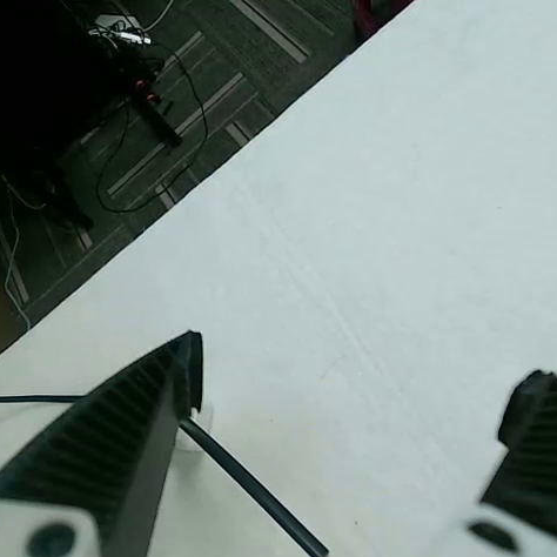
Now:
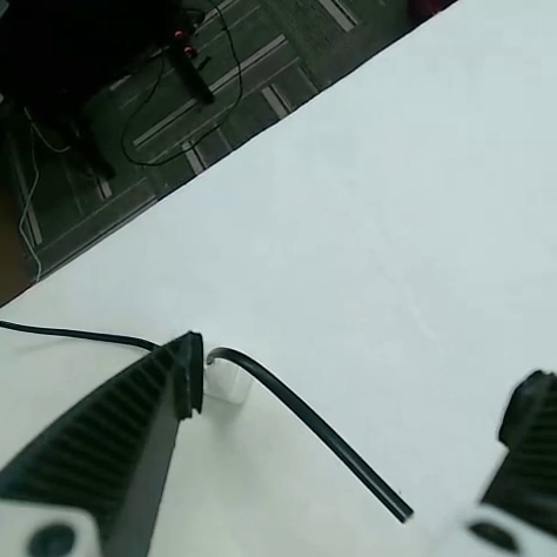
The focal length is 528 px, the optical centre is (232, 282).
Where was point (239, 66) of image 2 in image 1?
[202, 107]
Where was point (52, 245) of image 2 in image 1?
[38, 301]
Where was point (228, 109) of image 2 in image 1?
[196, 149]
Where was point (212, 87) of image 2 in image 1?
[178, 130]
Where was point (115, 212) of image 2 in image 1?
[98, 260]
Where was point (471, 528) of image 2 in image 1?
on the gripper
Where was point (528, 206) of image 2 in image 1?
[445, 231]
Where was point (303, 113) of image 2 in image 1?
[236, 163]
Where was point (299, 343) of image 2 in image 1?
[251, 385]
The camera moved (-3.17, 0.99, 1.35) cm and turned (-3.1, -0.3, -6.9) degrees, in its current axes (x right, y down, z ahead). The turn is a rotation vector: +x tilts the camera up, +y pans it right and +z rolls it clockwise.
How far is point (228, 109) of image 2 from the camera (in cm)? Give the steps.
Same point in image 1: (196, 149)
Lens distortion: small
With the camera's turn undone = (196, 149) rotated by (3.1, 0.3, 6.9) degrees = (216, 115)
Shift in x = 216 − 228 = -12 px
Pixels from centre = 216 − 232 = -16 px
Depth = (focal length × move right − pixels from centre × move ahead) ÷ shift = (528 × (-3.17) − (-16) × 1.35) ÷ (-12) = (-1673.76 − (-21.6)) ÷ (-12) = -1652.16 ÷ (-12) = 137.7 cm
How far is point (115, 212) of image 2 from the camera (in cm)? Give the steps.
Same point in image 1: (98, 260)
Lens distortion: small
With the camera's turn undone = (98, 260) rotated by (3.1, 0.3, 6.9) degrees = (106, 216)
Shift in x = 106 − 115 = -9 px, too small to triangulate
Estimated depth ≈ 144.9 cm
